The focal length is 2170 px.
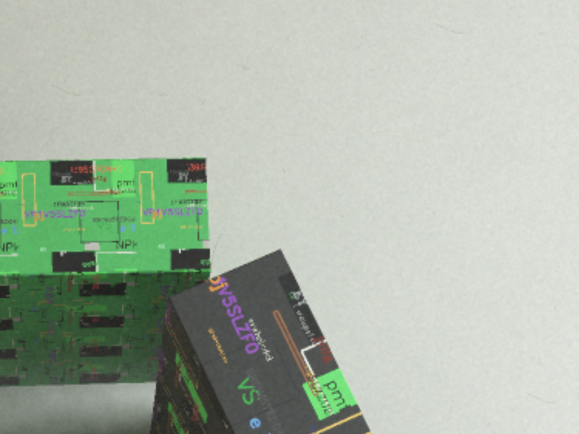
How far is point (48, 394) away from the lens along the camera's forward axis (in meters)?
1.249

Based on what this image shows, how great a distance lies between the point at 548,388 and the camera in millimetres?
1277

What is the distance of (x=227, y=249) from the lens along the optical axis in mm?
1287

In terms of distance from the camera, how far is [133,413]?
125.0 centimetres

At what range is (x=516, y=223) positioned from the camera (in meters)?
1.310

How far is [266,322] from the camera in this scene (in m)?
0.959

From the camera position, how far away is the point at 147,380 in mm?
1252
